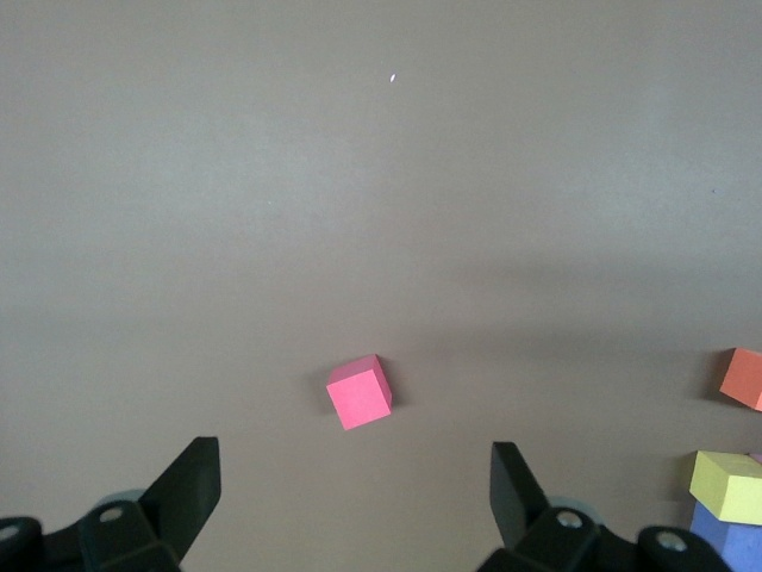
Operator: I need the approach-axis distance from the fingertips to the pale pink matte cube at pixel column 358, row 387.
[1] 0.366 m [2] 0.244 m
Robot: [1] 0.366 m
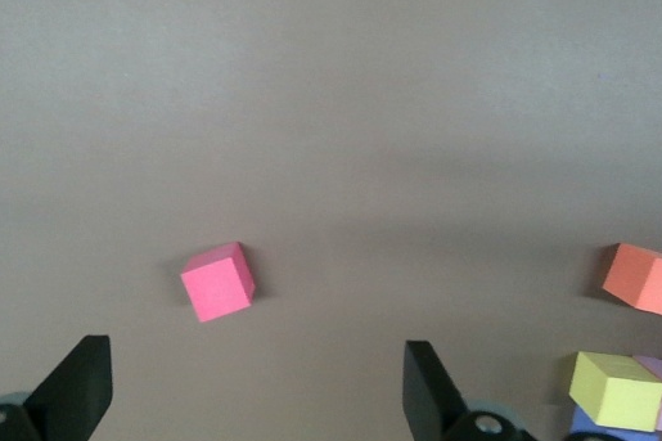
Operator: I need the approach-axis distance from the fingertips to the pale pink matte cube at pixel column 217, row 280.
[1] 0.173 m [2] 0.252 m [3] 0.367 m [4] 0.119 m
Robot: [3] 0.367 m
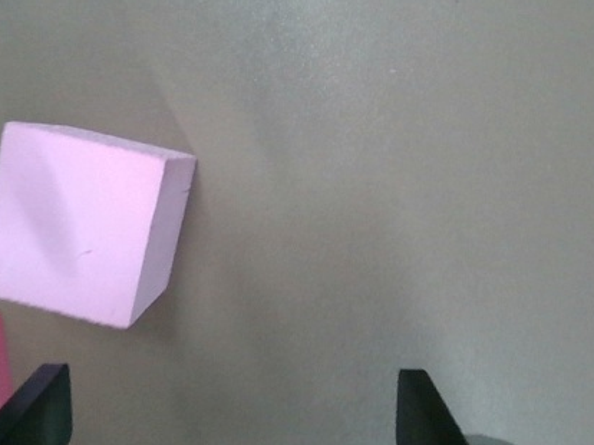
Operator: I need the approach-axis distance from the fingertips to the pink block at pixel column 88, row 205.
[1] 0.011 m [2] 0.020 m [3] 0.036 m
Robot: [3] 0.036 m
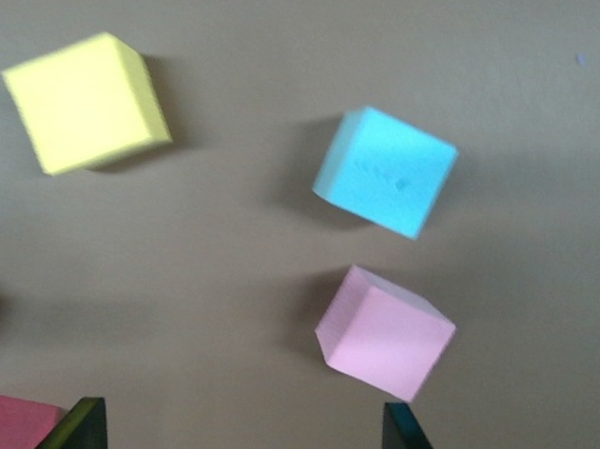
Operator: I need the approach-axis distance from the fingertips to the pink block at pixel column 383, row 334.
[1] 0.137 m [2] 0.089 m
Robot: [1] 0.137 m
